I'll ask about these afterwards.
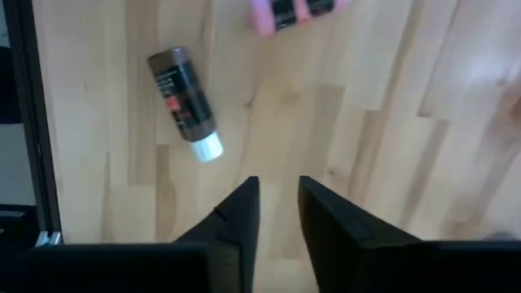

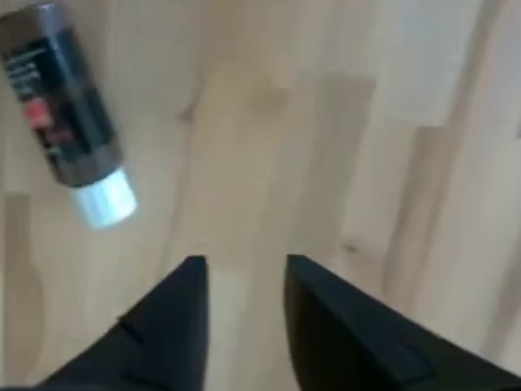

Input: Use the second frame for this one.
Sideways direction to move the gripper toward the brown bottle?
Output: left
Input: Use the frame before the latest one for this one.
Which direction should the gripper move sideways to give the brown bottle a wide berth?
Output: right
